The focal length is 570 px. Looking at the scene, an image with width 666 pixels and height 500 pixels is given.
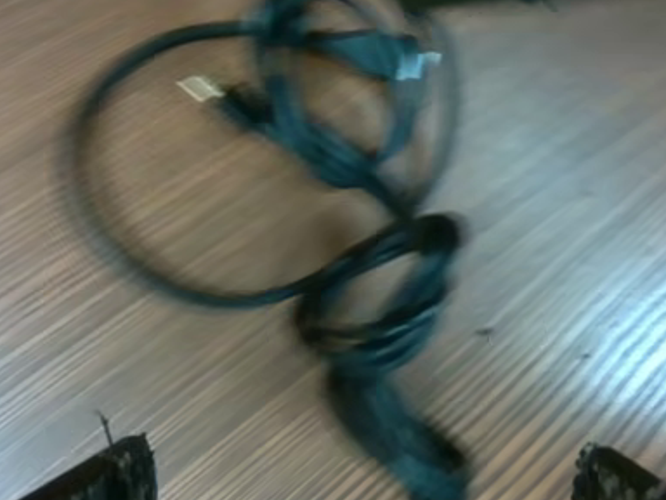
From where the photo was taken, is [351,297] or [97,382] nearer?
[97,382]

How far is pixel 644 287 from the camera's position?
27.9 centimetres

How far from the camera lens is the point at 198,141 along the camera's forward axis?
240mm

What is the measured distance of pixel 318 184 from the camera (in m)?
0.248

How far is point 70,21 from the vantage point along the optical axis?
0.234 metres

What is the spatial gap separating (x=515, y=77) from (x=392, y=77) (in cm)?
6.6

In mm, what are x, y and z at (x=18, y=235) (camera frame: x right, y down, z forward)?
(-118, -5, 221)

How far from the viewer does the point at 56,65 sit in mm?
231

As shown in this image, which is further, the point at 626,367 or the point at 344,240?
the point at 626,367

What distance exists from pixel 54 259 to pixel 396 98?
159mm

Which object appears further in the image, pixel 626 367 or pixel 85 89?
pixel 626 367

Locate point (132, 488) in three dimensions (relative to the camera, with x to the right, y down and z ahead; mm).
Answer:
(-31, 37, 88)

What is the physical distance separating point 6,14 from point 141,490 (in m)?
0.212

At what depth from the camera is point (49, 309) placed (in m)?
0.221

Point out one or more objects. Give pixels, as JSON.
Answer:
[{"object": "black cables", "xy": [380, 410]}]

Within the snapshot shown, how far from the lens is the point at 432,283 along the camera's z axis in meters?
0.229

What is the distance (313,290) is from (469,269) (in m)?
0.074

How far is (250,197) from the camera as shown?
242mm
